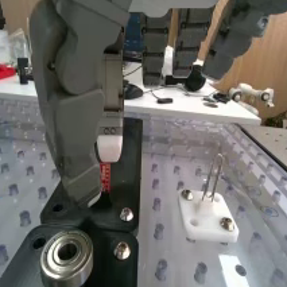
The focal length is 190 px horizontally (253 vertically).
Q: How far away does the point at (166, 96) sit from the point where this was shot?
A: 78.6 centimetres
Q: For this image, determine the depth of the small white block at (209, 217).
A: 13.6 centimetres
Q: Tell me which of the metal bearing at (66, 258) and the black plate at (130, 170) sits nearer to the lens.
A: The metal bearing
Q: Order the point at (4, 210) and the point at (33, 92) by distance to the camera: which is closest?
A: The point at (4, 210)
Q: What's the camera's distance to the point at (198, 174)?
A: 19.8 centimetres
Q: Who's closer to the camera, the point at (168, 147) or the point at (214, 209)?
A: The point at (214, 209)
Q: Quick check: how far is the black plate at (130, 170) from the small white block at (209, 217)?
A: 7.6 centimetres
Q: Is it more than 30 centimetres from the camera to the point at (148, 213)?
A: No
